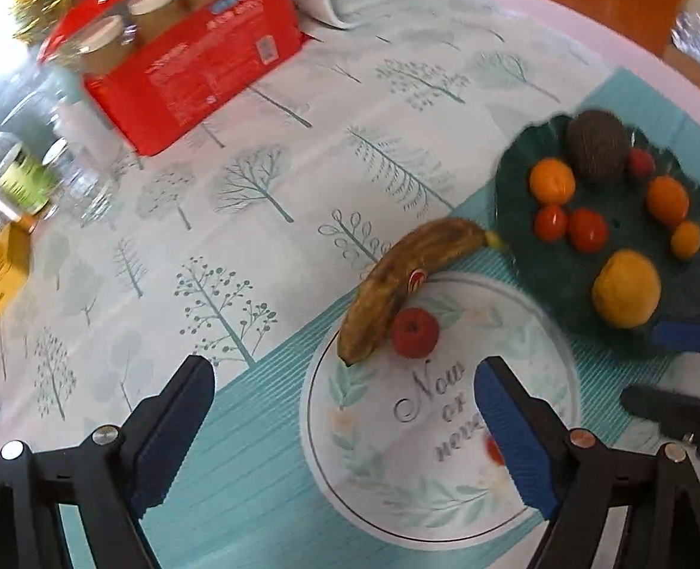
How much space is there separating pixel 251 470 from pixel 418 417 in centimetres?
13.0

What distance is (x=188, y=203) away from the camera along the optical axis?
365 mm

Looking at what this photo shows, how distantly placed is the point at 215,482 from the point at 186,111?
1.364 feet

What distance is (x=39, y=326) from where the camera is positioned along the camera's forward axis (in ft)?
1.126

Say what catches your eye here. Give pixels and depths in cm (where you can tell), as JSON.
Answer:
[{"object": "small tomato", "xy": [493, 449]}, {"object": "red fruit", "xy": [415, 332], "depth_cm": 23.9}, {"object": "browned banana", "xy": [413, 276], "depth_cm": 25.3}, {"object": "dark green leaf-shaped plate", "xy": [515, 168], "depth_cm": 28.1}, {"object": "big yellow fruit", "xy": [626, 289], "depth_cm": 19.7}]

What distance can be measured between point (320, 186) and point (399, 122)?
0.112 metres

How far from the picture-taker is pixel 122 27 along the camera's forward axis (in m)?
0.261

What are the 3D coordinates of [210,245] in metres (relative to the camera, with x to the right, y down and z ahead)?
(-0.134, -0.037, 0.334)

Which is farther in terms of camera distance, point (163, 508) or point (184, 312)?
point (184, 312)

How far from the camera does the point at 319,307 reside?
289 millimetres

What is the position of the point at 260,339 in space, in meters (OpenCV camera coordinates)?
(-0.072, 0.045, 0.287)

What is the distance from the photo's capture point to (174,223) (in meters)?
0.357

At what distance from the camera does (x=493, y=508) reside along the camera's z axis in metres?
0.204

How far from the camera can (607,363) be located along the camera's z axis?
0.737 feet

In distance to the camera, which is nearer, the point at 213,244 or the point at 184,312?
the point at 184,312

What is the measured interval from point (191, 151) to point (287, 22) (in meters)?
0.220

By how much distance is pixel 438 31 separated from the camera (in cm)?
41.9

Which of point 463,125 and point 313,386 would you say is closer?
point 313,386
